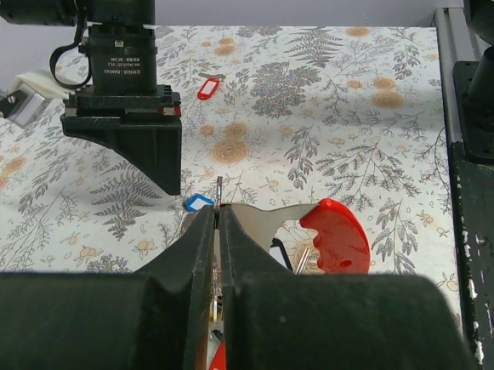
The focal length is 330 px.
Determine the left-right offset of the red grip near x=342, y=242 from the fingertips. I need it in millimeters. right by 66mm
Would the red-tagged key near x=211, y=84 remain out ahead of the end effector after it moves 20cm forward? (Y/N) Y
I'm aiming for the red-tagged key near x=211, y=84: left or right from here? left
